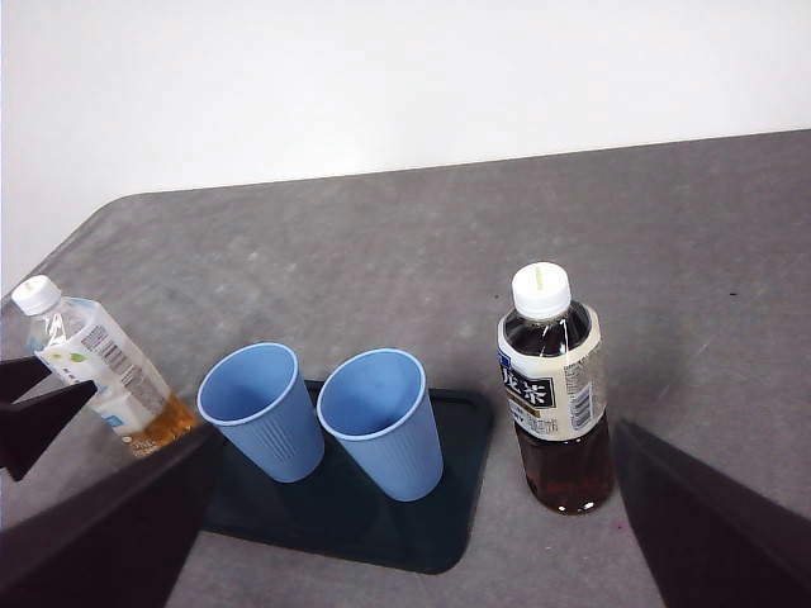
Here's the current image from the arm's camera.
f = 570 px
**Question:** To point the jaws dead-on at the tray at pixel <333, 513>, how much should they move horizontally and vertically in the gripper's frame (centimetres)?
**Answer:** left 6.8 cm and down 26.0 cm

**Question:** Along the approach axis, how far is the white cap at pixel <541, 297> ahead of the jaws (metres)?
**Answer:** 0.182 m

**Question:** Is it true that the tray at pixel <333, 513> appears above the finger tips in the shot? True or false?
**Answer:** false

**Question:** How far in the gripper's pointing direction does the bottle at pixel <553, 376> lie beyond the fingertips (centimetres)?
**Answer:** 17.9 cm

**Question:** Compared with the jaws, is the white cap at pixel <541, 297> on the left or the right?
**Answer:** right

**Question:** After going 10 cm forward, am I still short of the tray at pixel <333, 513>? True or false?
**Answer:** true

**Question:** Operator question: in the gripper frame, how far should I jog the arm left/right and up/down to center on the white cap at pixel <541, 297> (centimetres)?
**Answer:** right 6.7 cm and down 3.6 cm

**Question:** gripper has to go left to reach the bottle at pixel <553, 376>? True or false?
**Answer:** false

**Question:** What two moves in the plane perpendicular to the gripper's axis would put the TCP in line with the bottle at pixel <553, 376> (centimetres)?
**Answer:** right 7.6 cm and down 8.3 cm

